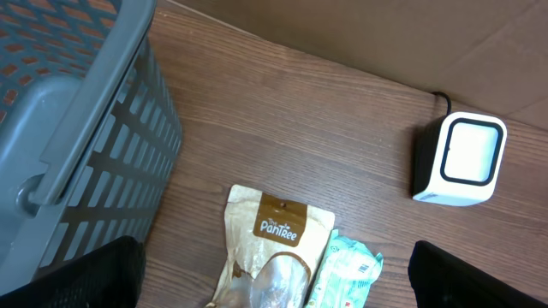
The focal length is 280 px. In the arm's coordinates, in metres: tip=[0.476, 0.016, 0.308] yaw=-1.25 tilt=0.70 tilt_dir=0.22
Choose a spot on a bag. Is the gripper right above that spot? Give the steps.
Bag: at (273, 248)
Where the gripper would land: (255, 231)
Offset right in the picture ≈ 0.024 m
Offset up in the picture ≈ -0.022 m
Picture right, in the arm's axes = (cos(yaw), sin(yaw)) = (cos(-1.25), sin(-1.25)) = (0.315, -0.949)
Picture up, in the arm's axes = (-sin(yaw), cos(yaw)) = (0.949, 0.315)
Move = offset right · picture right + offset up · picture up = 0.024 · (0.315, -0.949) + (-0.022) · (0.949, 0.315) = (-0.013, -0.030) m
New position = tip + move = (0.476, 0.016) + (-0.013, -0.030) = (0.463, -0.014) m
Distance to move = √((-0.013)² + (-0.030)²) = 0.033 m
Lined up (within 0.02 m)? 0.033 ≥ 0.02, so no
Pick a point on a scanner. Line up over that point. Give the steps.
Scanner: at (459, 160)
Where the gripper would land: (255, 231)
Offset right in the picture ≈ 0.263 m
Offset up in the picture ≈ 0.092 m
Picture right, in the arm's axes = (cos(yaw), sin(yaw)) = (cos(-1.25), sin(-1.25)) = (0.315, -0.949)
Picture up, in the arm's axes = (-sin(yaw), cos(yaw)) = (0.949, 0.315)
Move = offset right · picture right + offset up · picture up = 0.263 · (0.315, -0.949) + 0.092 · (0.949, 0.315) = (0.170, -0.221) m
New position = tip + move = (0.476, 0.016) + (0.170, -0.221) = (0.646, -0.205) m
Distance to move = √(0.170² + (-0.221)²) = 0.279 m
Lined up before moving (within 0.02 m)? 0.279 ≥ 0.02, so no
